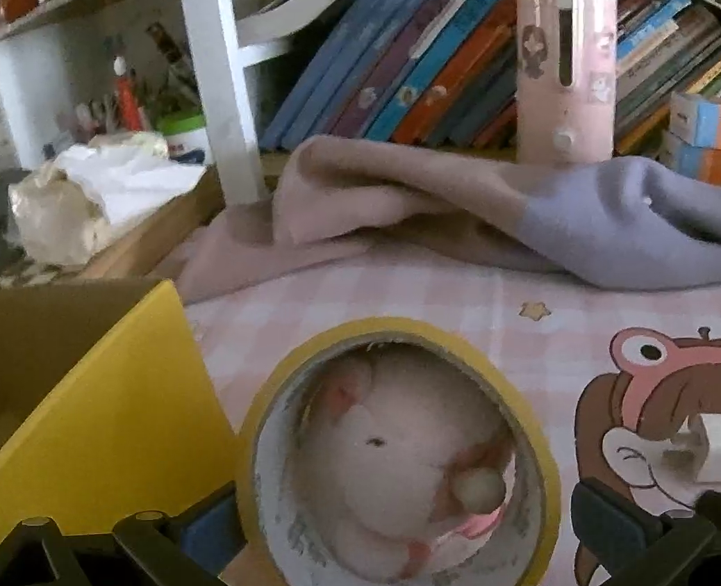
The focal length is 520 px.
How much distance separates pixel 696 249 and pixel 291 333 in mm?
291

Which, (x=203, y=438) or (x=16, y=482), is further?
(x=203, y=438)

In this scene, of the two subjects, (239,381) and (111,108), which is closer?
(239,381)

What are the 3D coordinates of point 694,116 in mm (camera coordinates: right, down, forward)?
(274, -160, 354)

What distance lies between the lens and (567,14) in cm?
32.7

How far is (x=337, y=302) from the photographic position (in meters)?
0.361

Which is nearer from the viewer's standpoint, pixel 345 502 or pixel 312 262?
pixel 345 502

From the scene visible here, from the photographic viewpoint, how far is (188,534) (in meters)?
0.095

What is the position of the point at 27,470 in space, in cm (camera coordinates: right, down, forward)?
(-9.1, 4.3, 11.2)

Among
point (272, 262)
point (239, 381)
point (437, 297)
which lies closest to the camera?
point (239, 381)

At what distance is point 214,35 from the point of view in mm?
415

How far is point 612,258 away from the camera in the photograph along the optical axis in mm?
315

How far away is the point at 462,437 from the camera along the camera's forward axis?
127 millimetres

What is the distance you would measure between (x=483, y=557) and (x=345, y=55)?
1.577 ft

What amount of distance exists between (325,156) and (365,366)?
11.98 inches

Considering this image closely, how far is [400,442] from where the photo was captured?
12.9cm

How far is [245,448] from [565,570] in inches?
5.61

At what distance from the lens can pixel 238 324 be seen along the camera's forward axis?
35.7 centimetres

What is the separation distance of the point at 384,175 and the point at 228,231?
12.6cm

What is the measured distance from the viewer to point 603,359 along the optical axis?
275mm

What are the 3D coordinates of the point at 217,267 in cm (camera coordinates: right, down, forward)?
(-10.8, -2.1, 38.1)

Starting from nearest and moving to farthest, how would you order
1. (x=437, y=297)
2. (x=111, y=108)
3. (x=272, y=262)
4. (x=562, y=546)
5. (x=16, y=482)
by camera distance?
(x=16, y=482) → (x=562, y=546) → (x=437, y=297) → (x=272, y=262) → (x=111, y=108)

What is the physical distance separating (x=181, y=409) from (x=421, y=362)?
3.77 inches
